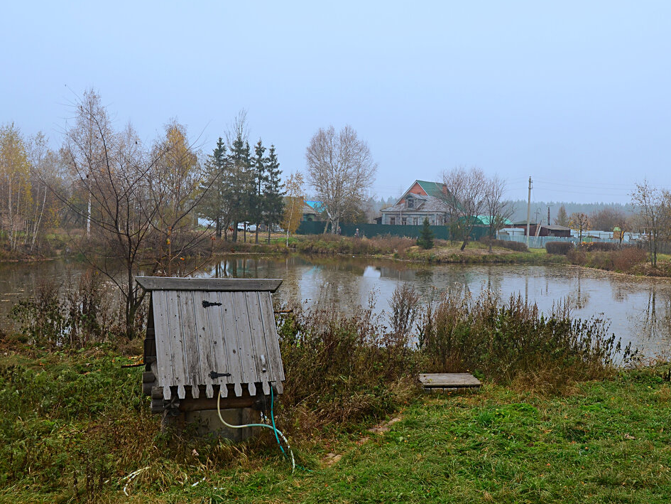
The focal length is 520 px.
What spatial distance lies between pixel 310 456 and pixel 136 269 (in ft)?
54.5

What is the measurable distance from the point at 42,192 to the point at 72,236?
10.2ft

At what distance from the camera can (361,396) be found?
609 cm

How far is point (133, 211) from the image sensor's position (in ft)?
35.9

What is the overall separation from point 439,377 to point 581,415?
2194mm

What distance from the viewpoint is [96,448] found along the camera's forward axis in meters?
4.34

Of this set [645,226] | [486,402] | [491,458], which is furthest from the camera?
[645,226]

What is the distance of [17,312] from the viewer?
9593 mm

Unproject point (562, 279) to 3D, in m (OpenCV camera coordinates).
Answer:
(12.21, 1.46, 27.47)

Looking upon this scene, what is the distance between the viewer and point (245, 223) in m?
43.6

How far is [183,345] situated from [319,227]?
50.2m

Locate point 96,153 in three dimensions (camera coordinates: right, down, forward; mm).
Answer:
(-5763, -2389, 12664)

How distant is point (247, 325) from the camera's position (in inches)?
191

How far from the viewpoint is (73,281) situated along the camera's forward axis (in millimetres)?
17450

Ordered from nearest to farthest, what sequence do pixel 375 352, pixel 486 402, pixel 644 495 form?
pixel 644 495 < pixel 486 402 < pixel 375 352

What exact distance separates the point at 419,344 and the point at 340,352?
8.02 ft

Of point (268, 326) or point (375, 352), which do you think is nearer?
point (268, 326)

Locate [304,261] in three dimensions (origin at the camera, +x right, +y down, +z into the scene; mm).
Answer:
(-2059, 613, 34473)

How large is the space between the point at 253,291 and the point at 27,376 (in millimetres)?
2979

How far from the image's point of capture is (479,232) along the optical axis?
51.3 m

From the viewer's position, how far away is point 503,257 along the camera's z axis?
3911 centimetres

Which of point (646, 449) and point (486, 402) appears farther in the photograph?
point (486, 402)

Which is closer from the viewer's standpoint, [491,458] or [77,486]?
[77,486]
